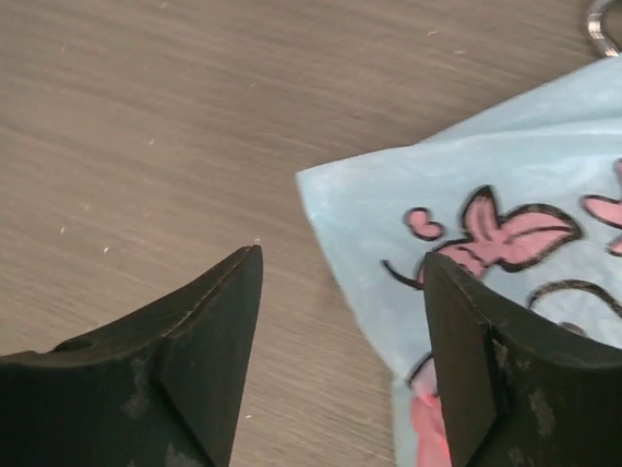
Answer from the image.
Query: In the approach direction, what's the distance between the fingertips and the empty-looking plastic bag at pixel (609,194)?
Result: 8.2 centimeters.
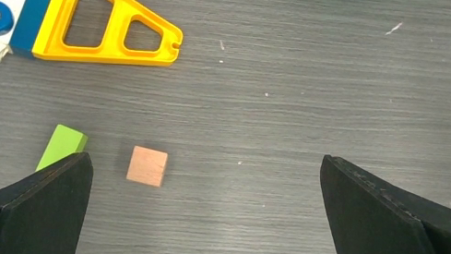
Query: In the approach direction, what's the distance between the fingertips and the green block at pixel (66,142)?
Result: 12.2 centimeters.
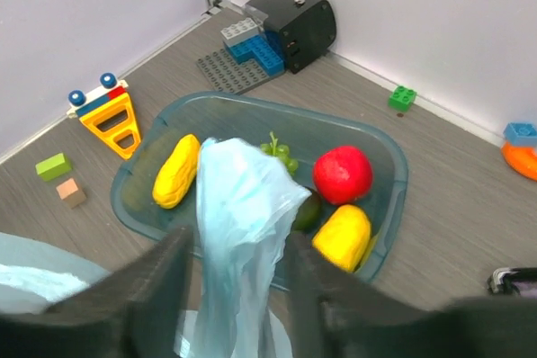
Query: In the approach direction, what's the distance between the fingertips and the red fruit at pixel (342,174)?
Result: 25.1 centimeters.
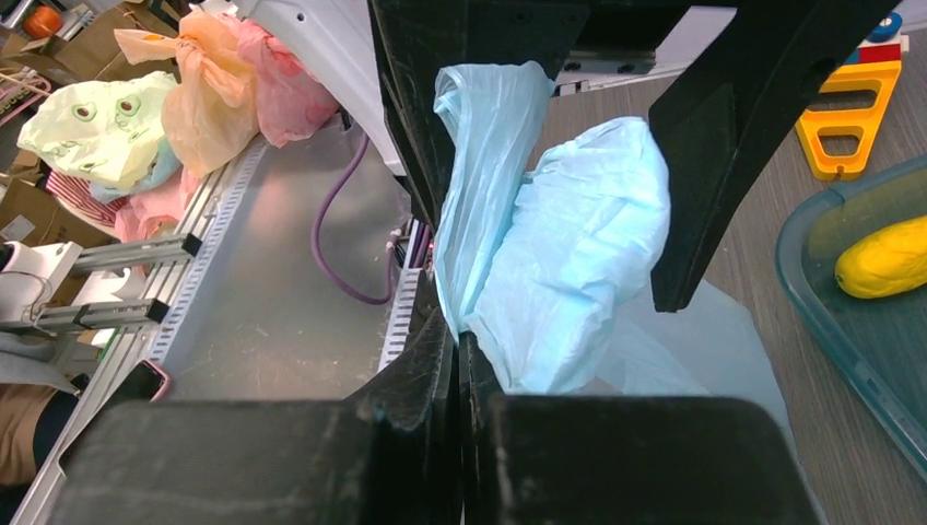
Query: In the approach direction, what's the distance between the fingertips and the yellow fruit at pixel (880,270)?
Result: 14.4 centimeters.
